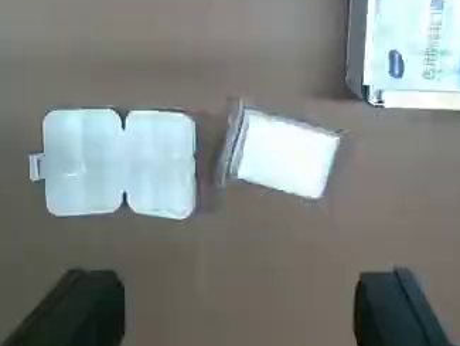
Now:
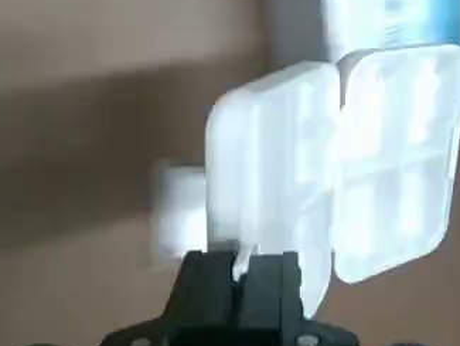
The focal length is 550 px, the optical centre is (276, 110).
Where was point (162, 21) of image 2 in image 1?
out of view
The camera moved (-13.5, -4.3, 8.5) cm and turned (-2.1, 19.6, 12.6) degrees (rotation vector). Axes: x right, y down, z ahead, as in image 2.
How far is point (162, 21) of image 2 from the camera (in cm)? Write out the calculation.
Match in image 1: out of view, so can't triangulate
Depth ≈ 43.1 cm
